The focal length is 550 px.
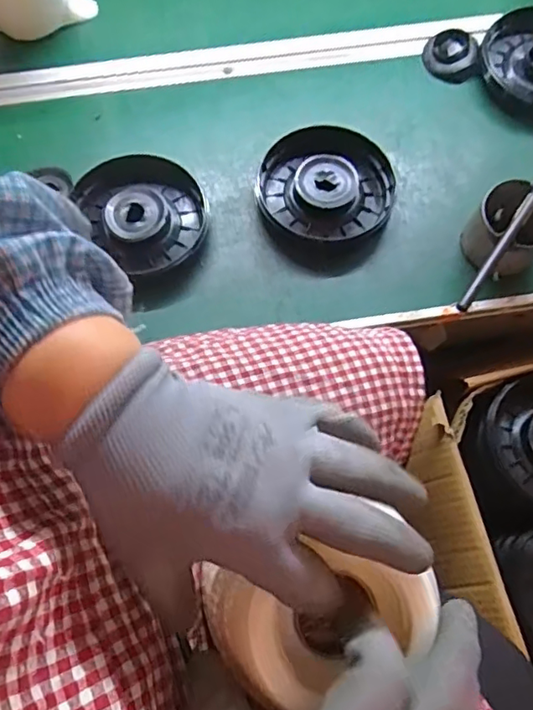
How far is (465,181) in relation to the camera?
1.940 feet

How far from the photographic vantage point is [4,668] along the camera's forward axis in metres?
0.189

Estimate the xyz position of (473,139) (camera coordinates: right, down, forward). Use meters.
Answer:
(0.223, -0.232, 0.609)

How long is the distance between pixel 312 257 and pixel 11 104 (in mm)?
364

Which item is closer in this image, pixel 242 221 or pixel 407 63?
pixel 242 221

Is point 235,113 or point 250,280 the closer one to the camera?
point 250,280

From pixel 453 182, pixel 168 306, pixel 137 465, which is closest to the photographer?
pixel 137 465

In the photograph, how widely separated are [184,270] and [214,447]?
1.108ft

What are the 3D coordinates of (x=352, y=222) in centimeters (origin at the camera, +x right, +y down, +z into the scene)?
(8.6, -13.3, 56.3)

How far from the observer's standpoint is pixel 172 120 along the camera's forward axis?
605mm

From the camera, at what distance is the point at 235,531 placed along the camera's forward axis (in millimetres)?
225

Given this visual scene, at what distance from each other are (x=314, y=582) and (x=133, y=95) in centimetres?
56.1

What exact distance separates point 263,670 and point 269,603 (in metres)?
0.030

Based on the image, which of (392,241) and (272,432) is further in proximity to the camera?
(392,241)

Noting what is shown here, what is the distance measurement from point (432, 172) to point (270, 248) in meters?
0.194

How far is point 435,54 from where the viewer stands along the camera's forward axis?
63.2 cm

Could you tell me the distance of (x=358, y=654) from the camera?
0.228 meters

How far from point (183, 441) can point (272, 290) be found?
0.328 m

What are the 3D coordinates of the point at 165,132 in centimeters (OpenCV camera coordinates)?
(-10.9, -23.9, 60.0)

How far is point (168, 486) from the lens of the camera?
0.723 ft

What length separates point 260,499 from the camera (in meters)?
0.227

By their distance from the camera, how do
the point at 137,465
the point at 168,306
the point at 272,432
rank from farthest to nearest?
the point at 168,306 → the point at 272,432 → the point at 137,465

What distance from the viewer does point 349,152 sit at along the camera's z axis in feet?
1.893
